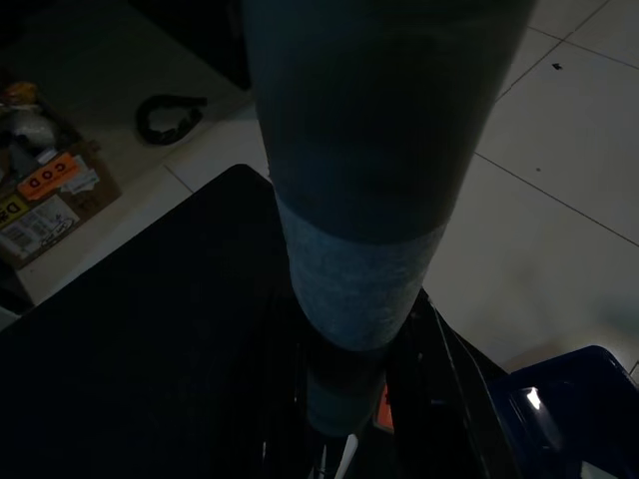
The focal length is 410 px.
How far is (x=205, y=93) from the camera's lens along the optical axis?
540 mm

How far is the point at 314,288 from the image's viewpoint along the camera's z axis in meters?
0.062

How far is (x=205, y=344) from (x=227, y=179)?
0.190m

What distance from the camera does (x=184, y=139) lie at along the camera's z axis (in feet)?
1.636

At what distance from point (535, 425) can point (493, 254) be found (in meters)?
0.151

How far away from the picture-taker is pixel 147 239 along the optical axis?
1.391 feet

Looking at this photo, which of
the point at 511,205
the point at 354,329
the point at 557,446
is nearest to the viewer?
the point at 354,329

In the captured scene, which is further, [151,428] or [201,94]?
[201,94]

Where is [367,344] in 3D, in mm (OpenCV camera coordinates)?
(8, 19, 70)

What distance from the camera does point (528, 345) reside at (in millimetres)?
338

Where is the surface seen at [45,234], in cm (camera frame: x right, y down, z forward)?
(-29.5, -0.4, 42.6)

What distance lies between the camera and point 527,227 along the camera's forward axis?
15.64 inches

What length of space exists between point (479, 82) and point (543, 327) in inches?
14.11

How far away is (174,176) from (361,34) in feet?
1.526

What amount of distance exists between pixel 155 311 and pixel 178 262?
0.175ft

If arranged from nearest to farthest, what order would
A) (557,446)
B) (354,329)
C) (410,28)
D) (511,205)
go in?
(410,28), (354,329), (557,446), (511,205)

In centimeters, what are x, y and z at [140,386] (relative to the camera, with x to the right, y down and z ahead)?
(-15.7, 13.0, 34.6)

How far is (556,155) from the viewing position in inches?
17.41

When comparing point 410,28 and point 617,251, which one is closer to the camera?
point 410,28

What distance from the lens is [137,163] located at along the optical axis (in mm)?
484

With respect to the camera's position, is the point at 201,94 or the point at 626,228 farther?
the point at 201,94

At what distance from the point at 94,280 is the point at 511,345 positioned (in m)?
0.402

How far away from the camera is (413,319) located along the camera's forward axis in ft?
0.238
